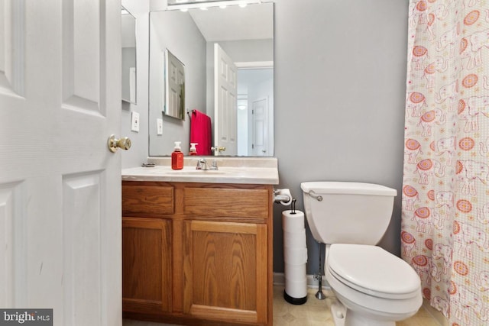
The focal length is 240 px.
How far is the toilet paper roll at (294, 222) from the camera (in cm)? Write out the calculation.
Edges: (282, 220), (304, 220)
Real size ~ 13.1 cm
Size in the image = 304 - 282 = 22 px
Distance from the camera = focal length * real size / size in the image = 240 * 13.1 / 22 = 142.9 cm
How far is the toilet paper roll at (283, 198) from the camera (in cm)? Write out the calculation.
Edges: (273, 197), (292, 197)
Real size ~ 11.2 cm
Size in the image = 292 - 273 = 19 px
Distance from the camera = focal length * real size / size in the image = 240 * 11.2 / 19 = 141.5 cm
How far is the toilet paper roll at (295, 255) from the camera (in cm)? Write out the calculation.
Edges: (284, 256), (307, 256)
Real size ~ 14.1 cm
Size in the image = 307 - 284 = 23 px
Distance from the camera = focal length * real size / size in the image = 240 * 14.1 / 23 = 147.1 cm
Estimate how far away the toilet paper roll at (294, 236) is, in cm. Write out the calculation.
Edges: (283, 238), (306, 238)
Real size ~ 13.6 cm
Size in the image = 306 - 283 = 23 px
Distance from the camera = focal length * real size / size in the image = 240 * 13.6 / 23 = 141.9 cm
